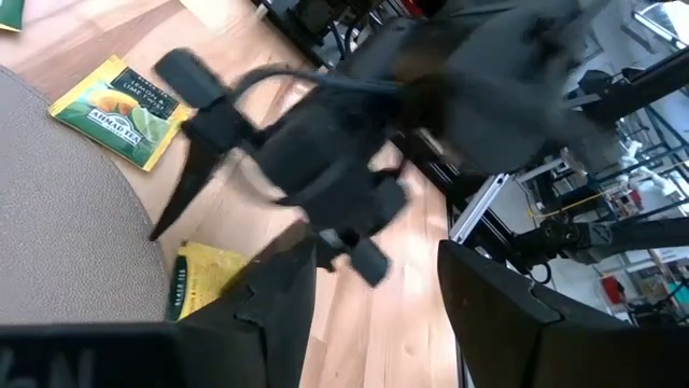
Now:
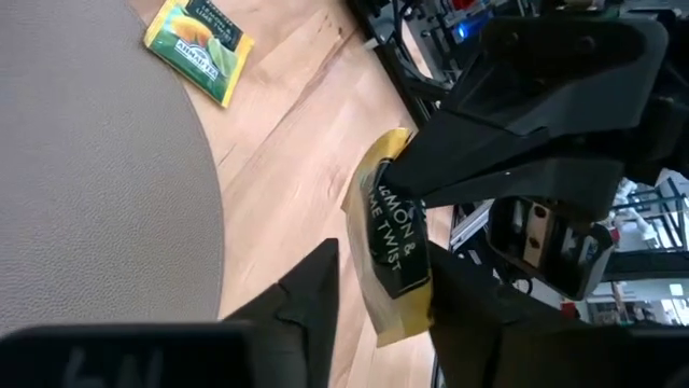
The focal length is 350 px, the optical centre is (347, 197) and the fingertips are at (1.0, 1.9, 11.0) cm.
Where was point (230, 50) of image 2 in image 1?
[162, 118]
